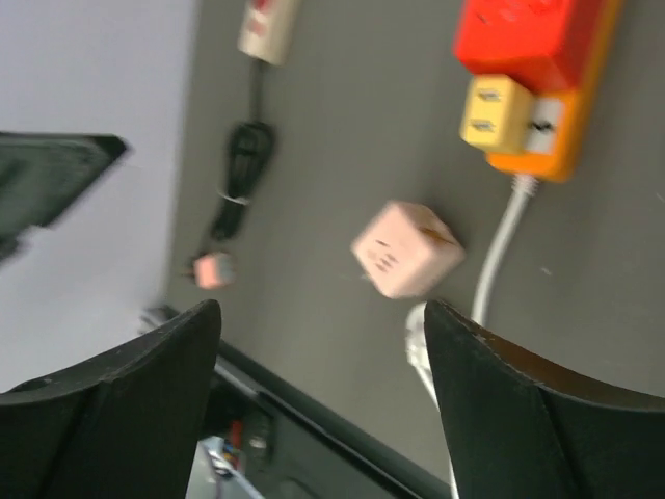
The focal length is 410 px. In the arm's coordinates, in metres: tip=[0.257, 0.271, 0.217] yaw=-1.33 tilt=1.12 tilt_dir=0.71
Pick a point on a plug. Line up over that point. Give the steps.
Plug: at (268, 21)
Where the gripper would land: (515, 293)
Offset right in the image ≈ -0.264 m
Offset up in the image ≈ 0.312 m
Image right, in the arm's axes = (cos(yaw), sin(yaw)) = (cos(-1.33), sin(-1.33)) = (0.238, -0.971)
Image up, in the arm's axes = (-sin(yaw), cos(yaw)) = (0.971, 0.238)
Move = offset right * image right + offset up * image up = -0.264 * (0.238, -0.971) + 0.312 * (0.971, 0.238) = (0.240, 0.331) m
Goal = tip + move = (0.257, 0.271) + (0.240, 0.331) = (0.497, 0.602) m
Length of the move = sqrt(0.240^2 + 0.331^2) = 0.409 m
Lined up before moving (within 0.02 m)? 0.409 >= 0.02, so no
